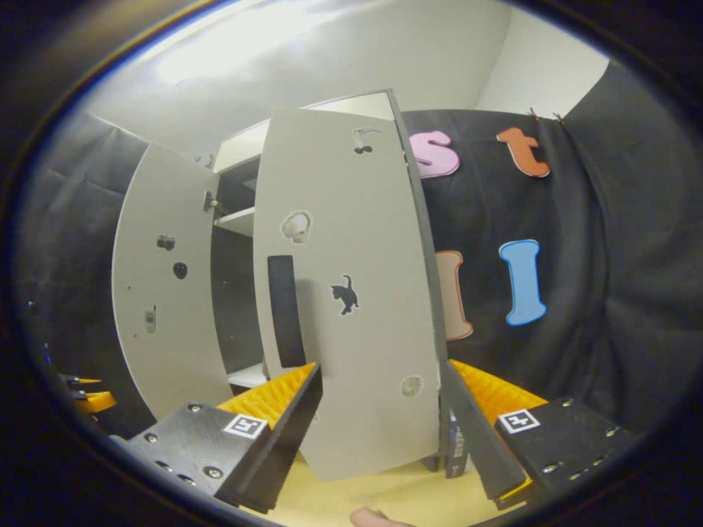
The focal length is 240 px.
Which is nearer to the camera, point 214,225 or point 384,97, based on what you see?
point 384,97

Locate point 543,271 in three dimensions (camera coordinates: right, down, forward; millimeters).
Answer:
(641, 28, 593)

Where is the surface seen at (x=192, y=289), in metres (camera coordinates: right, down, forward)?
(-0.356, 0.061, 0.431)

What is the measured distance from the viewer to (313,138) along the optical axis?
0.34 m

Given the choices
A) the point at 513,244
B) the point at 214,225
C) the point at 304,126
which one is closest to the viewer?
the point at 304,126

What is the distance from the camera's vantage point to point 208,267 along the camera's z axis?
0.49m

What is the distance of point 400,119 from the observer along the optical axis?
41.6 centimetres

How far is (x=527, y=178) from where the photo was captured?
0.62 m

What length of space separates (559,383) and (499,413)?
3.237ft

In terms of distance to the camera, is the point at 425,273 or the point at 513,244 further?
the point at 513,244

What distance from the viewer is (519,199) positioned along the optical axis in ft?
2.06

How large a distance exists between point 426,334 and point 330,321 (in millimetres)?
156

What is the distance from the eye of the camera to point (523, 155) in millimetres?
628

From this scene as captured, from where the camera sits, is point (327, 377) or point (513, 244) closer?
point (327, 377)

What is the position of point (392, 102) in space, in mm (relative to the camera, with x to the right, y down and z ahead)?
(84, -441, 434)

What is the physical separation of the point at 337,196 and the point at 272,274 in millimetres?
159

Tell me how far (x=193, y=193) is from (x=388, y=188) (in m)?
0.46

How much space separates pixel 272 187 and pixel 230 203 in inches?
14.91

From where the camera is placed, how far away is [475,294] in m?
0.65

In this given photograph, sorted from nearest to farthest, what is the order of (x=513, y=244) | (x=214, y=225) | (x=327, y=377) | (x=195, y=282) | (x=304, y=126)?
(x=327, y=377) < (x=304, y=126) < (x=195, y=282) < (x=214, y=225) < (x=513, y=244)

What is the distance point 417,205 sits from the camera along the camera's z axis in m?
0.38

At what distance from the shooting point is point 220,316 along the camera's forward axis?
0.51 m

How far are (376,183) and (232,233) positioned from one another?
46.0 cm
